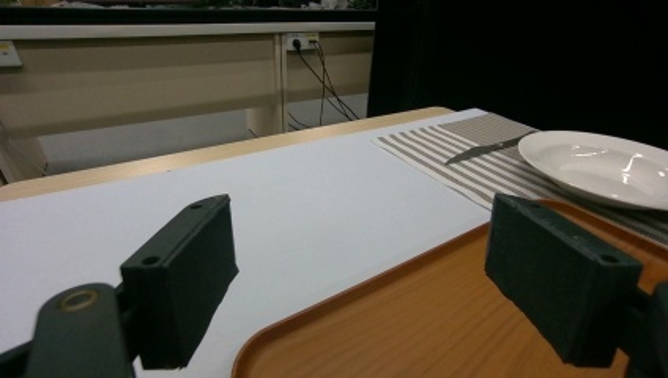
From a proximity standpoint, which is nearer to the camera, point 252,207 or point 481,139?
point 252,207

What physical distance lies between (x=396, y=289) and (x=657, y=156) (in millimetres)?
430

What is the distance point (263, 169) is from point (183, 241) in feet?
1.30

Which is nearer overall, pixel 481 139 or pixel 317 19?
pixel 481 139

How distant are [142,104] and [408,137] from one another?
1.33 meters

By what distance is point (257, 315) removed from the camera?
263 millimetres

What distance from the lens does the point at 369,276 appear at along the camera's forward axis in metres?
0.30

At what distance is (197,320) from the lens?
76 mm

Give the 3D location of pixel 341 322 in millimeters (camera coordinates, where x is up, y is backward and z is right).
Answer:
(-98, -252, 5)

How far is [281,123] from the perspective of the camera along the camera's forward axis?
1801 mm

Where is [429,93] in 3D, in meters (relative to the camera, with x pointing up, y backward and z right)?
(0.343, -1.224, 0.341)

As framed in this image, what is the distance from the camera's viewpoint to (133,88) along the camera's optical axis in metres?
1.42

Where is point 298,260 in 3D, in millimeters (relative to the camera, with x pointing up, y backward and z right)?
(-66, -317, -33)

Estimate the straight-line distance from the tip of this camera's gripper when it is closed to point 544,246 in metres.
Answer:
0.05

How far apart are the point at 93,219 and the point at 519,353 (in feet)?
1.32

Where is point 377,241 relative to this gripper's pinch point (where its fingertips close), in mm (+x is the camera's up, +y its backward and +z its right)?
(-45, -231, 34)

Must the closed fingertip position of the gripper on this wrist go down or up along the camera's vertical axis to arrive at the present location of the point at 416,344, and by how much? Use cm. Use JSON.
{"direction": "down", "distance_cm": 10.1}

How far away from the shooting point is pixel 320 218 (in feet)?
1.23

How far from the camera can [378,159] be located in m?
0.50

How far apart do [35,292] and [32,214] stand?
126 mm

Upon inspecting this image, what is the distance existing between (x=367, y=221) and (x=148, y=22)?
1.43 m

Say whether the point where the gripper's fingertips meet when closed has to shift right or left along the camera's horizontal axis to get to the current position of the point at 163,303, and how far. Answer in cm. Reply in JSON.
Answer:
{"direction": "left", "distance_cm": 4.3}

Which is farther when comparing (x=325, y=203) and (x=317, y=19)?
(x=317, y=19)

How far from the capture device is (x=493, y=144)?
0.56 m

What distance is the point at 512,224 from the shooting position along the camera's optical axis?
0.295 ft

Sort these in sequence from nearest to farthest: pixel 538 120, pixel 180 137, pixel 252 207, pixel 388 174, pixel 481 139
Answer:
pixel 252 207
pixel 388 174
pixel 481 139
pixel 538 120
pixel 180 137

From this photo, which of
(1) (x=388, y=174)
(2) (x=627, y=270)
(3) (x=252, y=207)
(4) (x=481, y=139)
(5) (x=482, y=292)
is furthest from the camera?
(4) (x=481, y=139)
